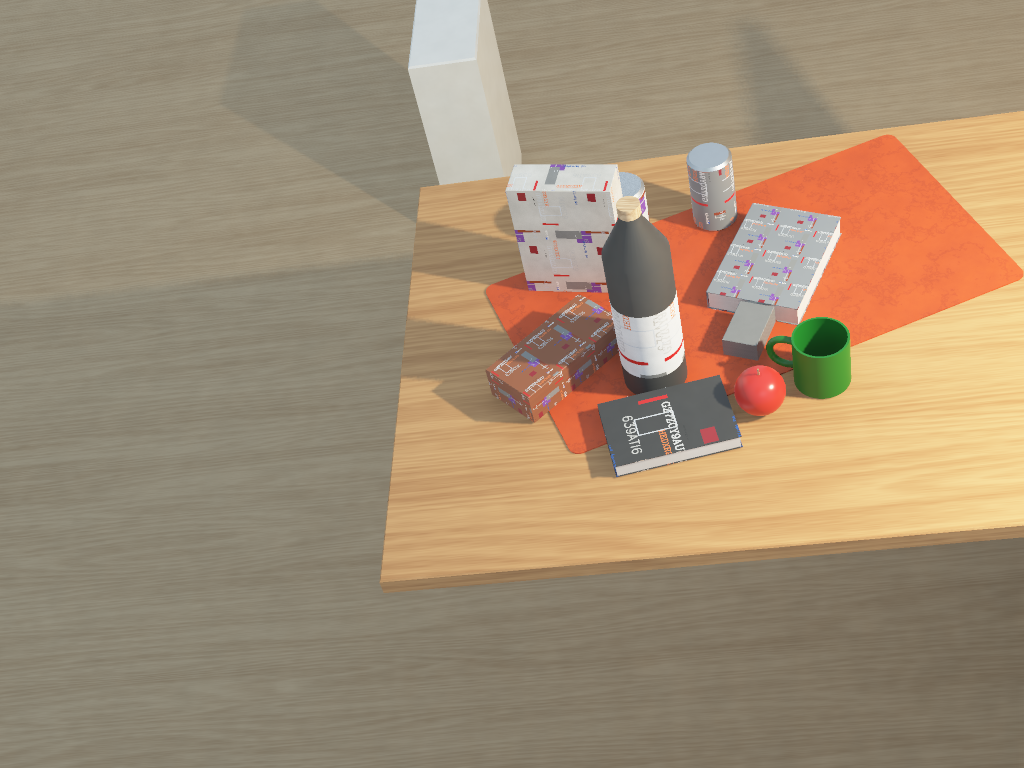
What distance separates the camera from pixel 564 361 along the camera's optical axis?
208.0cm

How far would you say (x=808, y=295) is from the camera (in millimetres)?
2138

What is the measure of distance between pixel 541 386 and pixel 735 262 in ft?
1.166

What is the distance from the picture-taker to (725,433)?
6.500ft

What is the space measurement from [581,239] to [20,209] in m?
2.453

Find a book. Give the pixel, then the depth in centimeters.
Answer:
(775, 261), 216.8 centimeters

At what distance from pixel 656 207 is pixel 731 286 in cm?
25.5

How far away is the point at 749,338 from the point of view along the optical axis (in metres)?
2.077

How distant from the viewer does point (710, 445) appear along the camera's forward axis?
6.490ft

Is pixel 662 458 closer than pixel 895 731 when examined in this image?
Yes

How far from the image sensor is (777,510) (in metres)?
1.911

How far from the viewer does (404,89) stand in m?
4.196

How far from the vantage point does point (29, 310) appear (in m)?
3.831

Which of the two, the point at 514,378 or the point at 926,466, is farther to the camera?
the point at 514,378

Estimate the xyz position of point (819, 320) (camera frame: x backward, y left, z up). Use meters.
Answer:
(-2.015, -0.408, 0.084)

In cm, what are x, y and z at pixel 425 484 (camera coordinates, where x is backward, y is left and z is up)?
(-204.6, 11.6, -13.5)

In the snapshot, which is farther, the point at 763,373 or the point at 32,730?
the point at 32,730

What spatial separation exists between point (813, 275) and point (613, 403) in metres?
0.348

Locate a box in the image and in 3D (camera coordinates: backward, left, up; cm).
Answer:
[554, 358], at (-208.8, -5.8, 3.5)
